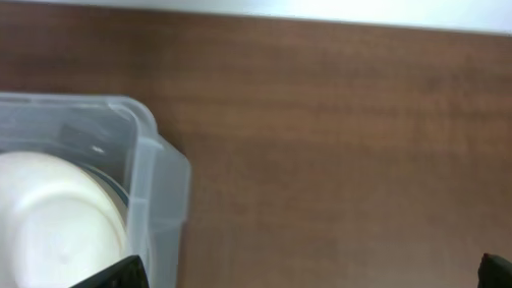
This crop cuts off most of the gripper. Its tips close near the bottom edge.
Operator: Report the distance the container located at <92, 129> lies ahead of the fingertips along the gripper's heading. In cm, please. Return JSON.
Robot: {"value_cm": 18.3}
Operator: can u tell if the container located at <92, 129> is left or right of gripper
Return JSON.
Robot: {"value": "left"}
